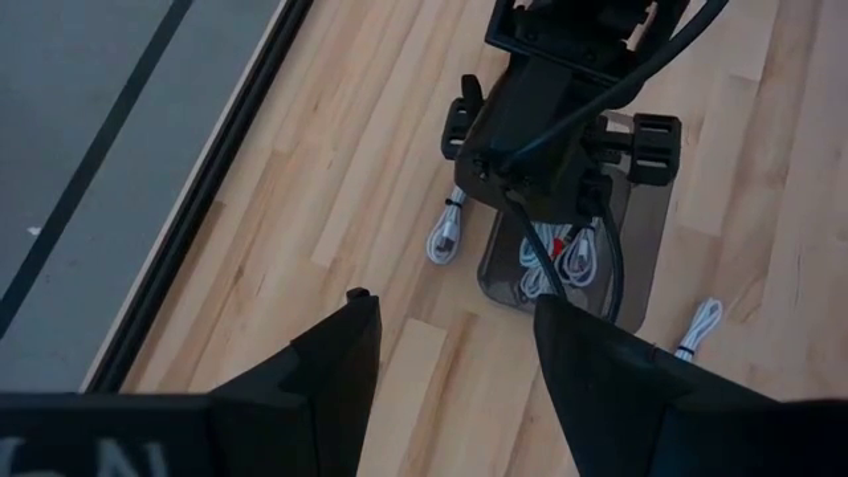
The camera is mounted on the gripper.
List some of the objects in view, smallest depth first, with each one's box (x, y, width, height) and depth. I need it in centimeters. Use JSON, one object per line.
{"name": "white cable", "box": [674, 298, 49, 64], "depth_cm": 41.3}
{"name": "white cable", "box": [556, 217, 46, 71], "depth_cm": 42.4}
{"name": "white cable", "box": [427, 186, 39, 79], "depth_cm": 43.9}
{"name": "gray tray", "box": [477, 170, 195, 163], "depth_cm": 45.3}

